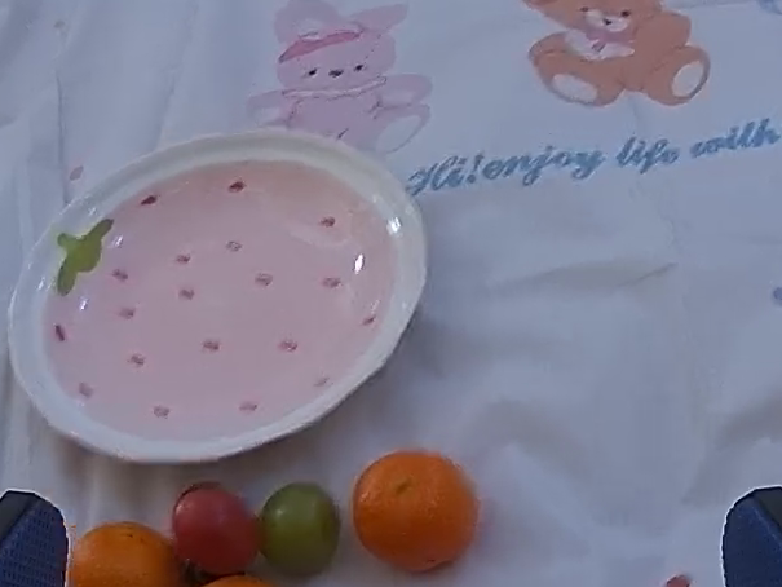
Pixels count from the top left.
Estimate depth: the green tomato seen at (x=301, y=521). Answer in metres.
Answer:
Looks like 0.274 m.
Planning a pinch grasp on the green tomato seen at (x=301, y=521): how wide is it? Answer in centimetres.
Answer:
Best guess: 2.8 cm.
